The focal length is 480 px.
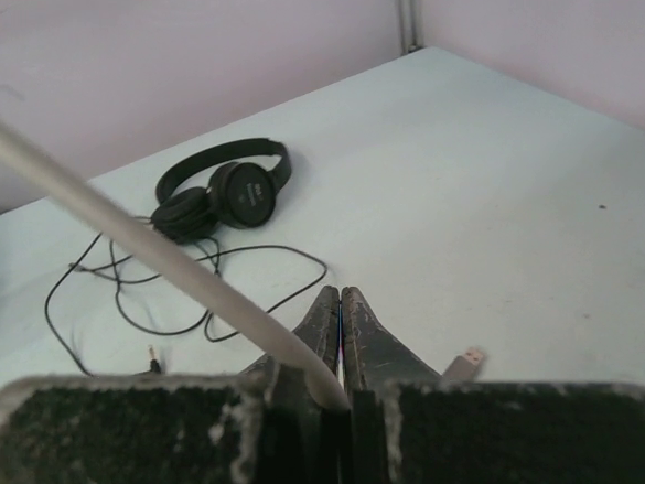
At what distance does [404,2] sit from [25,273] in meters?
0.684

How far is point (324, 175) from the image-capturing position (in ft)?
1.813

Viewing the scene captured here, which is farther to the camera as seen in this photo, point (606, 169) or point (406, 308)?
point (606, 169)

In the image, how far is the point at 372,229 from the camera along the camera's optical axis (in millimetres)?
468

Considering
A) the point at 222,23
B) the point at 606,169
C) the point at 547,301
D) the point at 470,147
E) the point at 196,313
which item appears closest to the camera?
the point at 547,301

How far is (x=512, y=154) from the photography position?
0.518 m

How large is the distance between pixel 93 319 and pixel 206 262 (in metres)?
0.115

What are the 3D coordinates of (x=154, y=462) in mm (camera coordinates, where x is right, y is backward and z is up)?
(-11, -32, -15)

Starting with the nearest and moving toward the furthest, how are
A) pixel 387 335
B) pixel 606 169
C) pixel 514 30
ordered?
pixel 387 335
pixel 606 169
pixel 514 30

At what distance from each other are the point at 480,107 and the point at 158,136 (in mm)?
478

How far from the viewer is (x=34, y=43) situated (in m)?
0.611

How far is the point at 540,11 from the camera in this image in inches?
22.41

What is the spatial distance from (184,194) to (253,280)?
0.436ft

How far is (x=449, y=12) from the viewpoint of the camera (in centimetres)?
72.1

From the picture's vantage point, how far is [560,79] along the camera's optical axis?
0.586 meters

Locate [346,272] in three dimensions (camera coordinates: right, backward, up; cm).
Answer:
(2.2, -43.2, -2.8)

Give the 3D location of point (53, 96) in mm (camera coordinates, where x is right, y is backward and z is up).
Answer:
(-364, -652, 197)

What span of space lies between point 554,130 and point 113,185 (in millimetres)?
552

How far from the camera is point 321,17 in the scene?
0.752 metres

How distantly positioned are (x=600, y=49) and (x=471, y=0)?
221 mm

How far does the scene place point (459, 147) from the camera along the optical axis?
21.52 inches

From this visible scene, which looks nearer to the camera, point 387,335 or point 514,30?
point 387,335

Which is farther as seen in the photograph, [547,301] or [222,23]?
[222,23]
